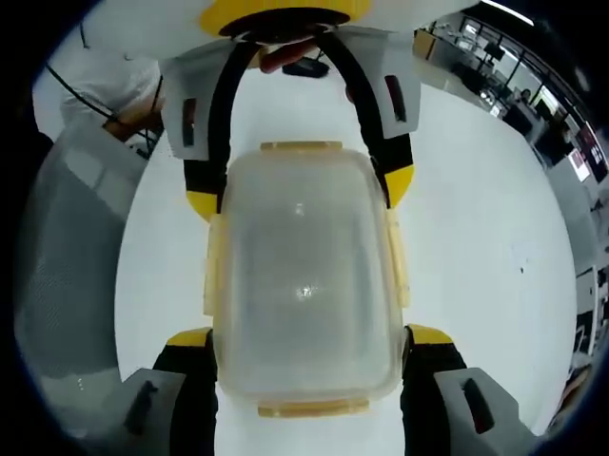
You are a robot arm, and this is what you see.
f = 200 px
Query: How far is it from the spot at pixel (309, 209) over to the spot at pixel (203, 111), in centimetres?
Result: I'd say 11.4 centimeters.
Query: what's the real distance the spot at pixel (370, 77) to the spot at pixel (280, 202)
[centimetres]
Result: About 12.1 centimeters.
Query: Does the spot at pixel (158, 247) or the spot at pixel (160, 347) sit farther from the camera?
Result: My answer is the spot at pixel (158, 247).
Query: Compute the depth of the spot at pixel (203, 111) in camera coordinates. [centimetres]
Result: The spot at pixel (203, 111) sits about 6.8 centimeters away.
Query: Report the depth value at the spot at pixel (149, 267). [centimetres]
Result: It's roughly 17.3 centimeters from the lens.
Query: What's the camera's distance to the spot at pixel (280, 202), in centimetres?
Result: Maybe 16.5 centimeters.
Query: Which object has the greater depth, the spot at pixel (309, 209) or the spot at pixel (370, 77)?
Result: The more distant is the spot at pixel (309, 209).
